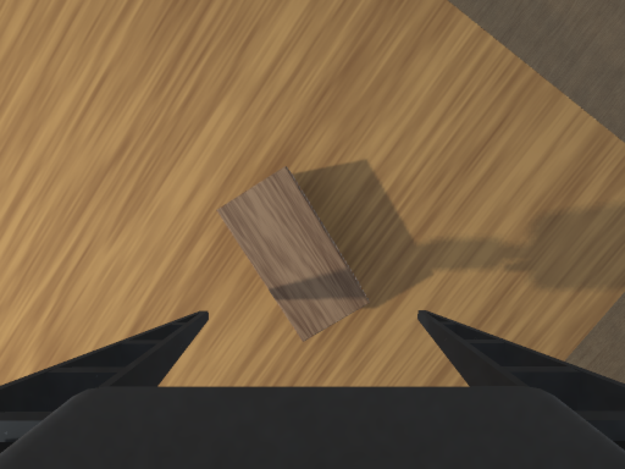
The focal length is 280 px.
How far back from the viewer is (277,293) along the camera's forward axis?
0.486ft

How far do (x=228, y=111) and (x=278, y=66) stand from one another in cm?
4.2

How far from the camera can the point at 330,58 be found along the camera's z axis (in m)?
0.177

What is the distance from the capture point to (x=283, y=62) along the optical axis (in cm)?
17.7

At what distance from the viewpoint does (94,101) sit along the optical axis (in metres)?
0.180

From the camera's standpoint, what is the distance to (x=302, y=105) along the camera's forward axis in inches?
7.09

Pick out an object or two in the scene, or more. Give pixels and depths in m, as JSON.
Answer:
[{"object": "block", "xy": [293, 254], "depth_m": 0.145}]

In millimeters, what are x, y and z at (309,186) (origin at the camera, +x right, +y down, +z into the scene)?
(-2, -32, 186)

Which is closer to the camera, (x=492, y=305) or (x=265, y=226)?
(x=265, y=226)

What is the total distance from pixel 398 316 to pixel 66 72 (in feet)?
0.874

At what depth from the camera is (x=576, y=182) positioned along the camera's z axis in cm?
18.6

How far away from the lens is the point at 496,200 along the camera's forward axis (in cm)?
18.7

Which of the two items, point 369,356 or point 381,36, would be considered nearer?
point 381,36

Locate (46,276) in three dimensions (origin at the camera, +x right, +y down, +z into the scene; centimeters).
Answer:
(-18.1, 2.9, 19.4)

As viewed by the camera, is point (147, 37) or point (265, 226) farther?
point (147, 37)

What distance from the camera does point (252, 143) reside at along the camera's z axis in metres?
0.183

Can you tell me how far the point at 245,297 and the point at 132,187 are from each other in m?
0.104

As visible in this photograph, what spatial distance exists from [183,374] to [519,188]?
262 mm
